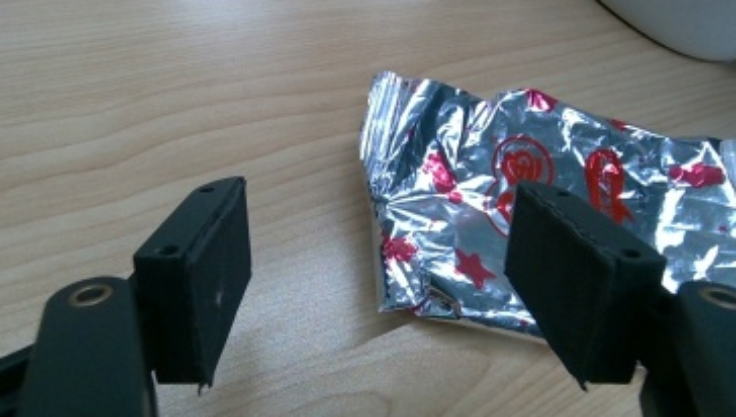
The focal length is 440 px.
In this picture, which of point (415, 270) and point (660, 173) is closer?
point (415, 270)

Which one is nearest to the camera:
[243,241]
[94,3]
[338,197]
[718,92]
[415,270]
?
[243,241]

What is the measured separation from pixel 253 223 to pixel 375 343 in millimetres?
58

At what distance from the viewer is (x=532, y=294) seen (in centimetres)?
9.7

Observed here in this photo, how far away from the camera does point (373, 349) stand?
0.135m

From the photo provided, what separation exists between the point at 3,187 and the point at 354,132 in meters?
0.126

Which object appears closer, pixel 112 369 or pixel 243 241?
pixel 112 369

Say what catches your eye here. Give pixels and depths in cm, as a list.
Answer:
- wrapper (470,146): 17.1 cm

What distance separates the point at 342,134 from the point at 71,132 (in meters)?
0.102

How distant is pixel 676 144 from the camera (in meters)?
0.183

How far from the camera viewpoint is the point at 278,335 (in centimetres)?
13.2

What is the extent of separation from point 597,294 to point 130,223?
136 millimetres

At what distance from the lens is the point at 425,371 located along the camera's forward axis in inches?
5.29

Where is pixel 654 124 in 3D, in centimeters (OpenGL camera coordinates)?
(14.6, 4.3, -23.0)

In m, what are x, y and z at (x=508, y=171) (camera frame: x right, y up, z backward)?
(0.054, 0.014, -0.172)

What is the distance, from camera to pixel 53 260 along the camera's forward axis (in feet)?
0.429

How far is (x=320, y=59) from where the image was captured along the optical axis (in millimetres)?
206

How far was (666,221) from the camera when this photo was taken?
0.169 metres
